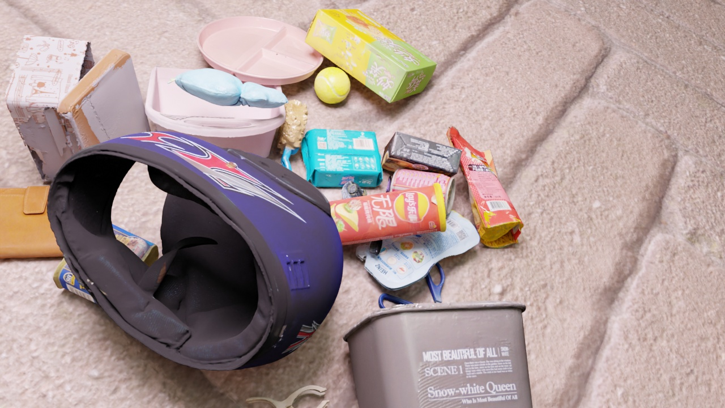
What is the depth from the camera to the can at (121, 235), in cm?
67.8
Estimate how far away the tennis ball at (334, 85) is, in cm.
95.1
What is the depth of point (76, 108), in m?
0.65
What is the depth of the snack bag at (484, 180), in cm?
89.3
